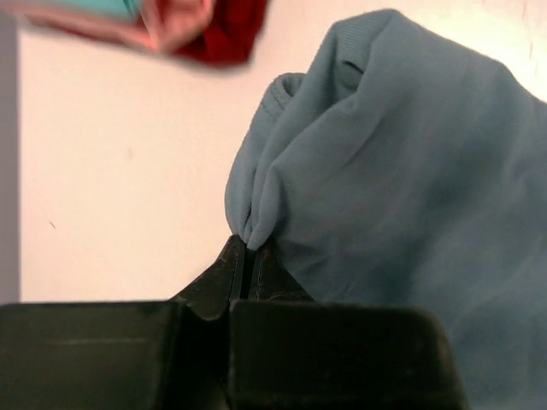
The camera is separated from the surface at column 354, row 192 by 14.6 cm.
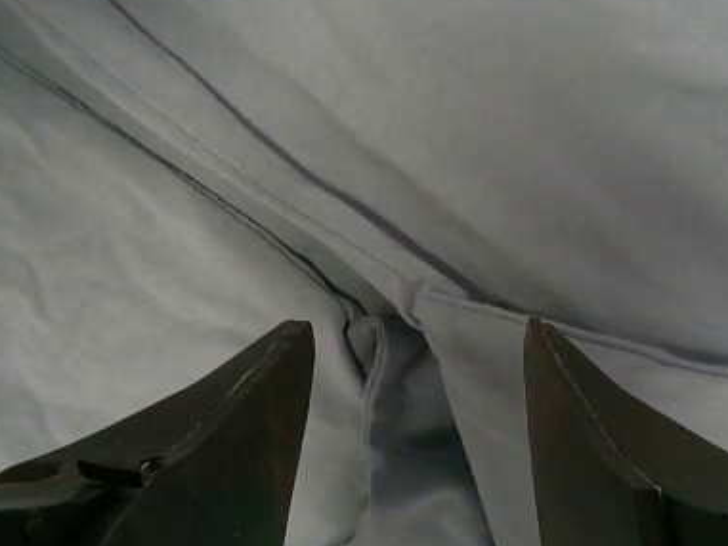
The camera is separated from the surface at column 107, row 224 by 21.1 cm.
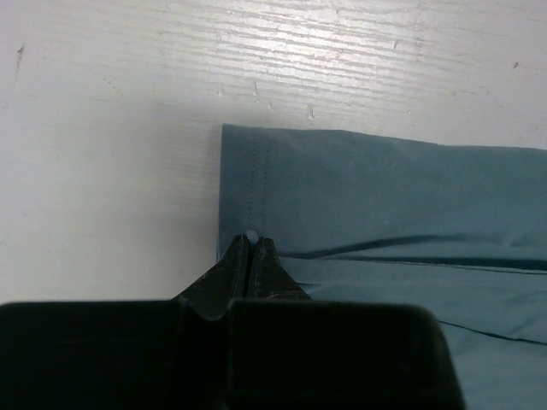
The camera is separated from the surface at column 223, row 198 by 18.9 cm.
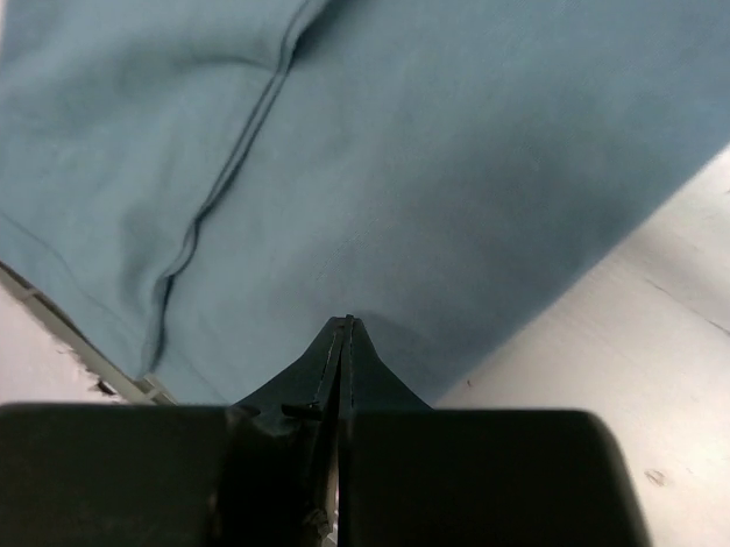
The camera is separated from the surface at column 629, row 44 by 11.0 cm.
